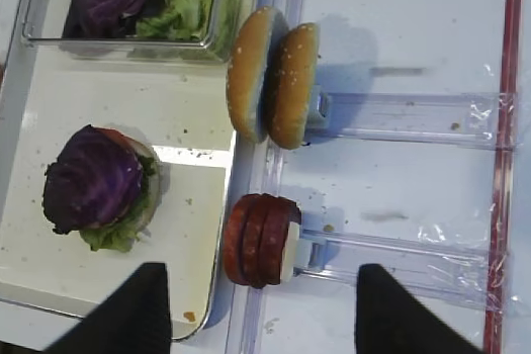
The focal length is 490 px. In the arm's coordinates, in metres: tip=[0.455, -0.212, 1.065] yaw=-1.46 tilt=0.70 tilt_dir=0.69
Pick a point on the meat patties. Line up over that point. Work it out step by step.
Meat patties: at (258, 241)
Going straight down, the gripper lands at: (412, 275)
Offset right in the picture: about -0.089 m
Offset up in the picture: about 0.023 m
Picture right, in the arm's axes = (cos(yaw), sin(yaw)) = (cos(-1.46), sin(-1.46)) = (0.111, -0.994)
Picture up, in the arm's axes = (-sin(yaw), cos(yaw)) = (0.994, 0.111)
Move = offset right * picture right + offset up * picture up = -0.089 * (0.111, -0.994) + 0.023 * (0.994, 0.111) = (0.013, 0.091) m
Goal = tip + move = (0.455, -0.212) + (0.013, 0.091) = (0.468, -0.121) m
Length of the move = sqrt(0.013^2 + 0.091^2) = 0.092 m
Already lined up (within 0.02 m)? 0.092 >= 0.02, so no
